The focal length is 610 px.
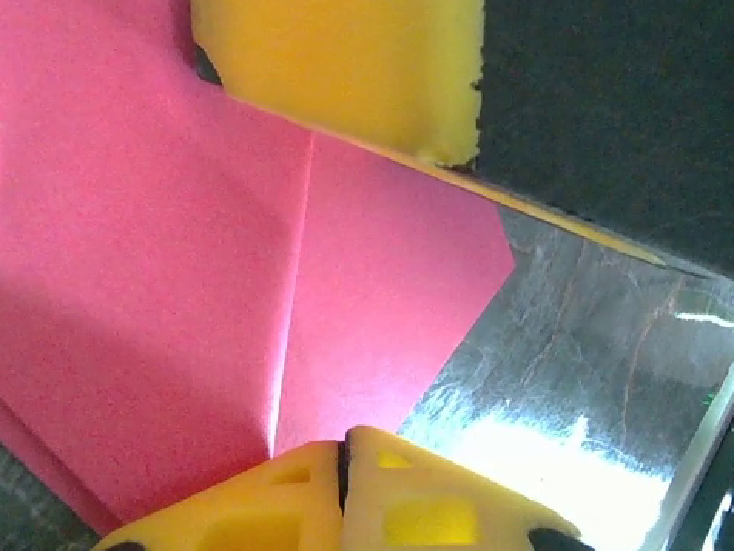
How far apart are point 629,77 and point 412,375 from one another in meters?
0.08

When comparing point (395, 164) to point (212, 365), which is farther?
point (395, 164)

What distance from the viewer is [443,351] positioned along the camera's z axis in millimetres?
126

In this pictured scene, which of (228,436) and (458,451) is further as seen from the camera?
(458,451)

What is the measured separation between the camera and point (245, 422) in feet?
0.30

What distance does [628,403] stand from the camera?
20.7cm

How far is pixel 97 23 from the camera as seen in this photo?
6.8 centimetres

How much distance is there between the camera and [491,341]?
13.9 cm

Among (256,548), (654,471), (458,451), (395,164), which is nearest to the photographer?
(256,548)

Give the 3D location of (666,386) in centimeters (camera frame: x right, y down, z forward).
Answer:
(11.4, 4.2, 23.5)

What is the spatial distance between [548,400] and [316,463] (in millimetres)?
99

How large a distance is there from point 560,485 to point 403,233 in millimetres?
105

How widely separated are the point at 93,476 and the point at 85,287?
0.078 ft

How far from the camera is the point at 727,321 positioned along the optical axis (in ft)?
0.95

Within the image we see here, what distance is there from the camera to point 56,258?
68mm

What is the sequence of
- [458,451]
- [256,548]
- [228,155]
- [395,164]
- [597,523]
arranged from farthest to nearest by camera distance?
[597,523], [458,451], [395,164], [228,155], [256,548]

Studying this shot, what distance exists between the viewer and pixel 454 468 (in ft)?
0.26

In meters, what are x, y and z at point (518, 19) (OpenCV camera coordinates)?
(0.014, -0.023, 0.054)

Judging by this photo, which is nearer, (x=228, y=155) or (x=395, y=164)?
(x=228, y=155)

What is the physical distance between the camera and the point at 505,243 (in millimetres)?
138

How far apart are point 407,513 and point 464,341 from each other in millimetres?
62

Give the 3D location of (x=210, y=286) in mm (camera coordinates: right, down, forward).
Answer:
(-22, 1, 83)

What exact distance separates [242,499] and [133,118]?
4.8 cm
